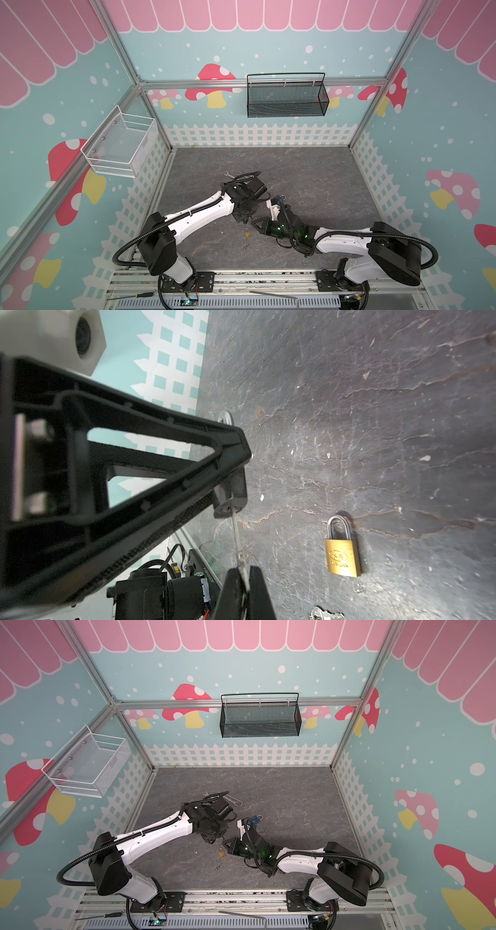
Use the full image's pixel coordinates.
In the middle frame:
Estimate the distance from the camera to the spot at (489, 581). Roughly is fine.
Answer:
11cm.
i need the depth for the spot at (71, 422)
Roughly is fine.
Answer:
7cm.
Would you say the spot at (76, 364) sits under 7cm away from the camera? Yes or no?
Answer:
No.
